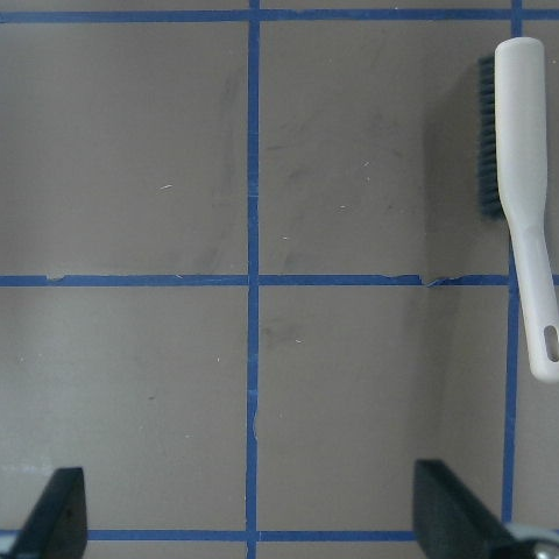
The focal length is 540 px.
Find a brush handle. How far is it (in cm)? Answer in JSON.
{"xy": [519, 57], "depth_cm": 43.2}
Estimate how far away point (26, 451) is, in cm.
50.4
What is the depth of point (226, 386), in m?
0.500
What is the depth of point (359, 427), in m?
0.500
